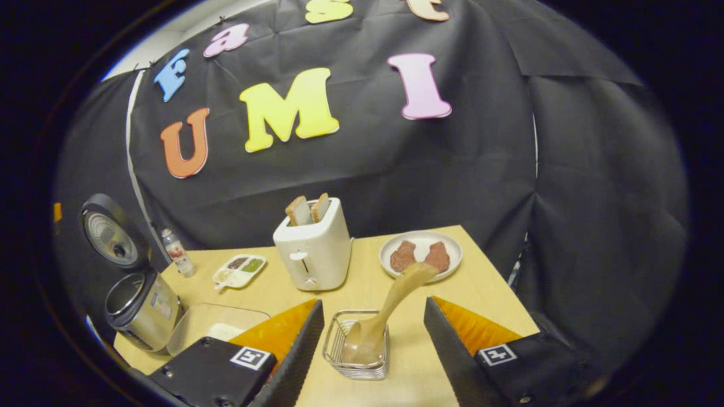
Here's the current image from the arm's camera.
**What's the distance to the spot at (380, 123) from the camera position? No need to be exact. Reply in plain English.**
Close to 66 cm.

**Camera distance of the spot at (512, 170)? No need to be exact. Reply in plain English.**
About 68 cm.

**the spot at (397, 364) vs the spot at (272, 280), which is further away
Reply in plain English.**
The spot at (272, 280), by depth.

